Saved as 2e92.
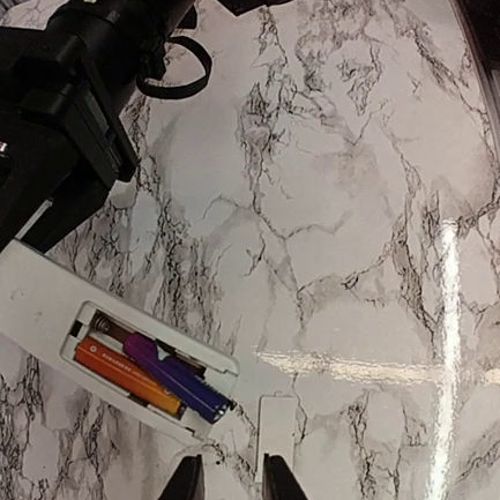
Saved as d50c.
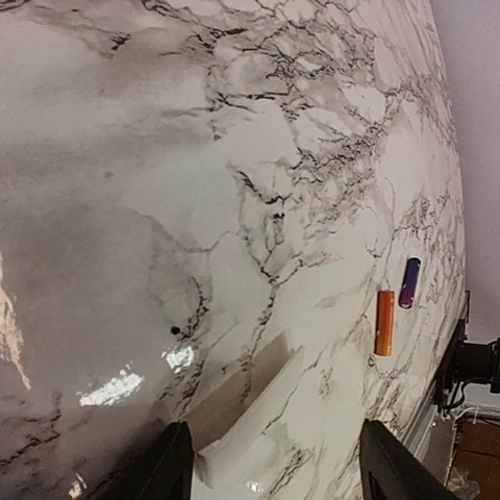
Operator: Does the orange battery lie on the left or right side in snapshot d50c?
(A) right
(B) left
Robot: A
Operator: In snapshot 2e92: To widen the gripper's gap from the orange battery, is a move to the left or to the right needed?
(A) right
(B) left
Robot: A
